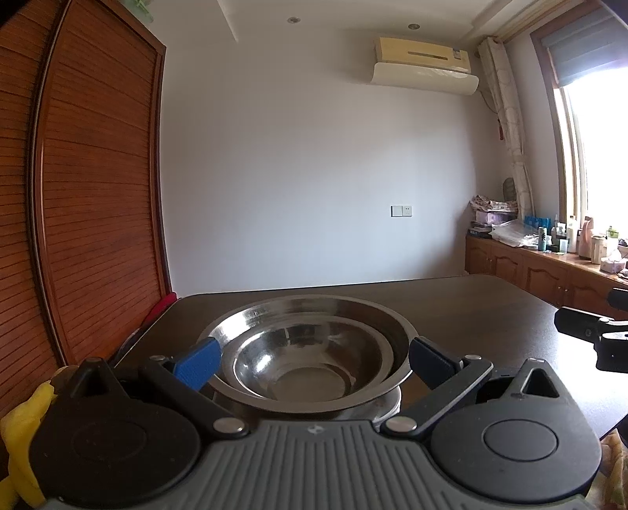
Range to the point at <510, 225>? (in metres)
1.664 metres.

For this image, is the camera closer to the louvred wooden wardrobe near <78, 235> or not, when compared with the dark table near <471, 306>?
No.

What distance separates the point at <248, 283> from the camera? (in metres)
2.180 metres.

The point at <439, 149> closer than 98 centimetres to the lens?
No.

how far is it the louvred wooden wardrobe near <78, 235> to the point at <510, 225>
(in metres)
2.283 metres.

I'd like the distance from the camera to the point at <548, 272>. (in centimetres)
117.9 centimetres.

